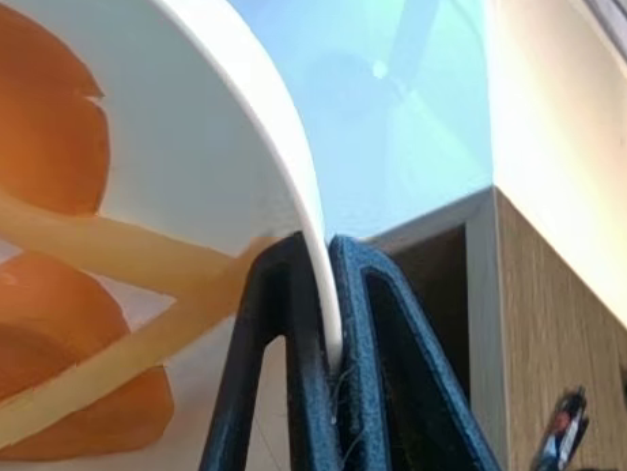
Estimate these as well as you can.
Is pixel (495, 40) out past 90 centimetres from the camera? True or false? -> False.
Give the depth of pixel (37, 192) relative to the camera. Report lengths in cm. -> 14.7 centimetres.
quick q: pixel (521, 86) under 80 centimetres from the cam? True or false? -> True.
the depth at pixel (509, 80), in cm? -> 56.8 centimetres.
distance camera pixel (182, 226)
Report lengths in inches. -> 5.9 inches.
